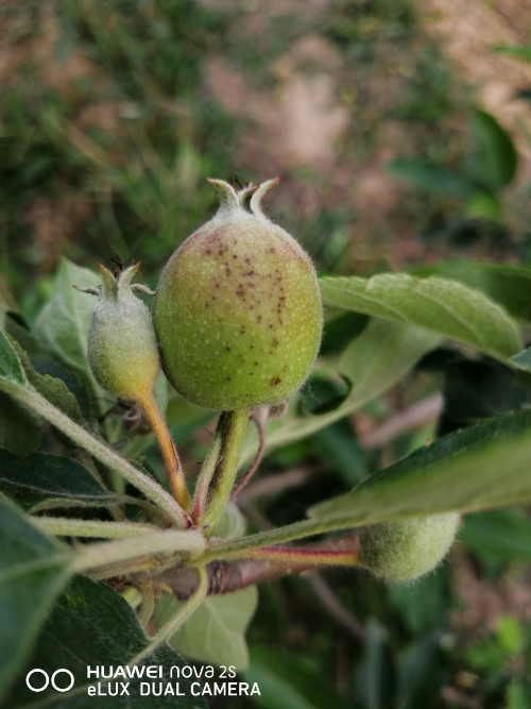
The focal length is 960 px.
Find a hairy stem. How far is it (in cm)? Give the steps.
Location: (91, 527)
Edges: (32, 521), (159, 530)
Size in pixels = √((159 − 32)² + (530 − 521)²) = 127 px
Real size ≈ 1.7 cm
Distance from the camera = focal length × real size ÷ size in pixels = 960 × 1.7 ÷ 127 = 12.9 cm
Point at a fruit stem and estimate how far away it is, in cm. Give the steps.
Location: (167, 450)
Edges: (147, 392), (188, 511)
Size in pixels = √((188 − 147)² + (511 − 392)²) = 126 px
Real size ≈ 1.9 cm
Distance from the camera = focal length × real size ÷ size in pixels = 960 × 1.9 ÷ 126 = 14.5 cm
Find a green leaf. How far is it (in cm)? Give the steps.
Location: (428, 307)
Edges: (322, 280), (517, 333)
Size in pixels = √((517 − 322)² + (333 − 280)²) = 202 px
Real size ≈ 3.3 cm
Distance from the camera = focal length × real size ÷ size in pixels = 960 × 3.3 ÷ 202 = 15.7 cm
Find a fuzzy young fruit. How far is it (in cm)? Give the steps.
Location: (238, 309)
Edges: (234, 409), (246, 188)
Size in pixels = √((246 − 234)² + (409 − 188)²) = 221 px
Real size ≈ 3.0 cm
Distance from the camera = focal length × real size ÷ size in pixels = 960 × 3.0 ÷ 221 = 13.0 cm
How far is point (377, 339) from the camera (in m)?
0.183
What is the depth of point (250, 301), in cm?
12.9
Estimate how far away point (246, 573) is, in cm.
15.4
